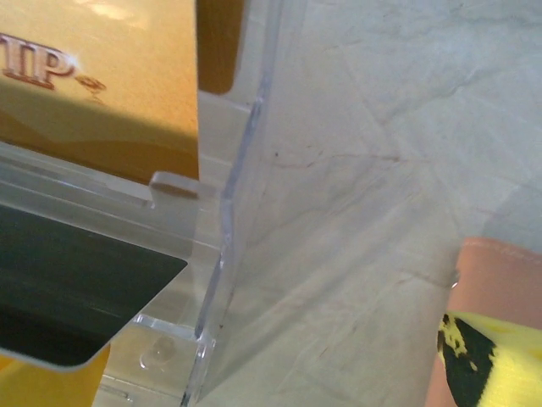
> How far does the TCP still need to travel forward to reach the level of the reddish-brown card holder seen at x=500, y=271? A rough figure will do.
1 inch
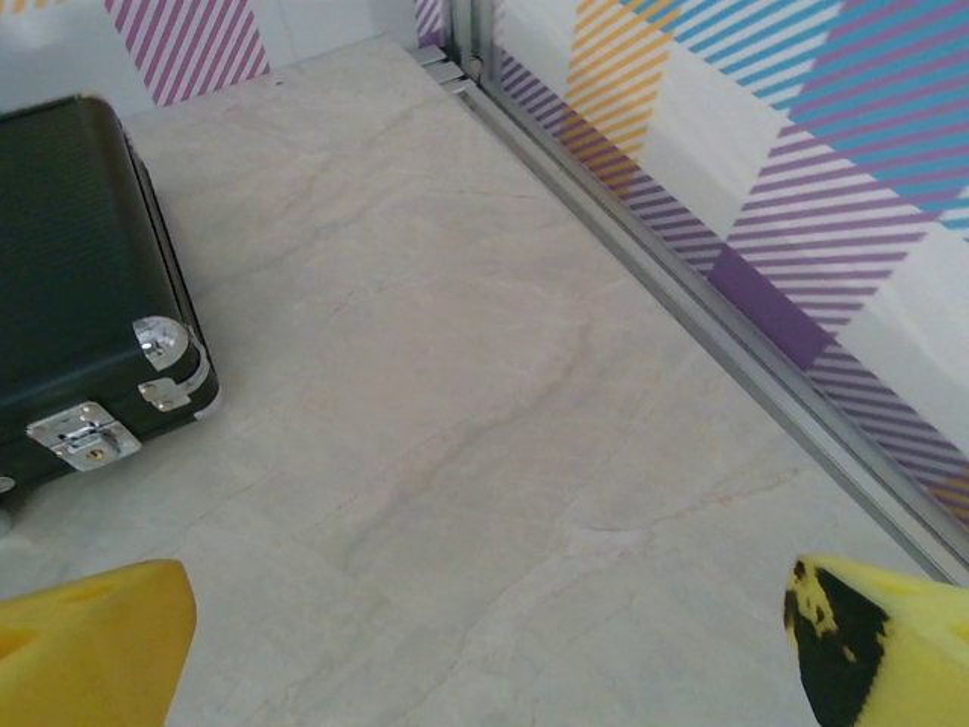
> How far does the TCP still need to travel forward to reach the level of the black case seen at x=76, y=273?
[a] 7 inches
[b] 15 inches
[a] 7 inches
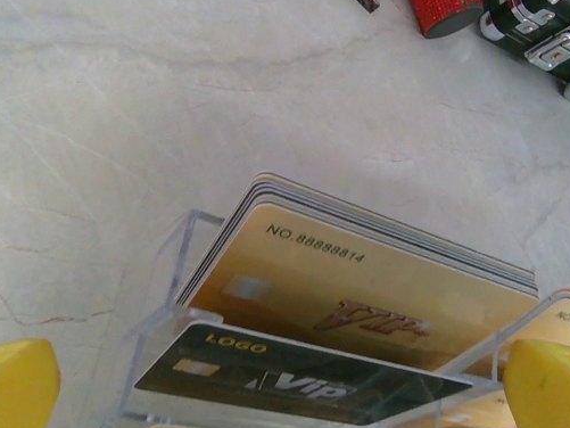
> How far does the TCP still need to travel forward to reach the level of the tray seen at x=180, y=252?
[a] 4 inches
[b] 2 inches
[a] 4 inches
